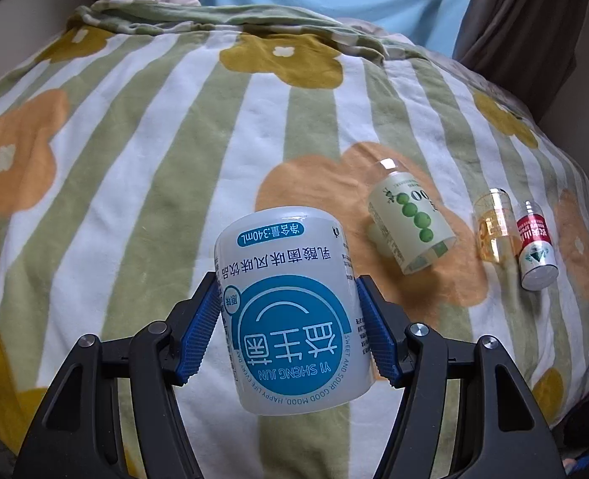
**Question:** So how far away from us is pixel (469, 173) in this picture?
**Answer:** 34.5 centimeters.

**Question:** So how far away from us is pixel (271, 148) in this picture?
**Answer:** 30.1 centimeters.

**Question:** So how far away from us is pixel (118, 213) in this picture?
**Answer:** 22.4 centimeters.

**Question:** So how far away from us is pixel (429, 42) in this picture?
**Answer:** 78.6 centimeters.

